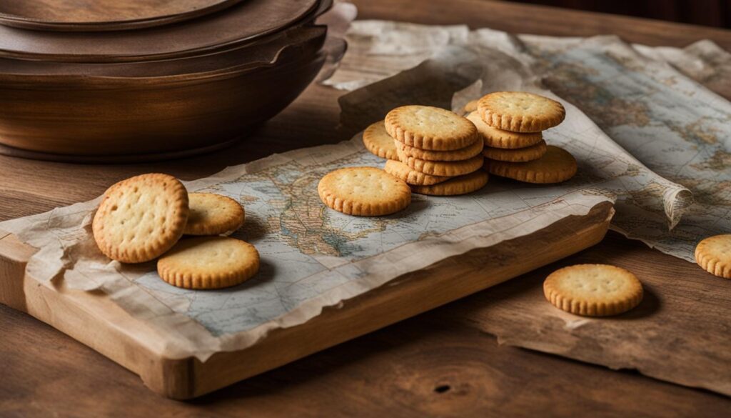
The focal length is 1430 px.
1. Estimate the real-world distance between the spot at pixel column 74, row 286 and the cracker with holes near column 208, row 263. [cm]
Approximately 6.8 centimetres.
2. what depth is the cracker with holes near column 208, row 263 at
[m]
Roughly 0.735 metres from the viewpoint.
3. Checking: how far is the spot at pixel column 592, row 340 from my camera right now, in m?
Close to 0.731 metres.
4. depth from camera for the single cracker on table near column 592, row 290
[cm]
I'd say 75.9 centimetres.
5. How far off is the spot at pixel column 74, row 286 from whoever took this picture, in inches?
28.6 inches, roughly.
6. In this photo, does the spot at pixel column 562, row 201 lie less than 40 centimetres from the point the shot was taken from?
Nope
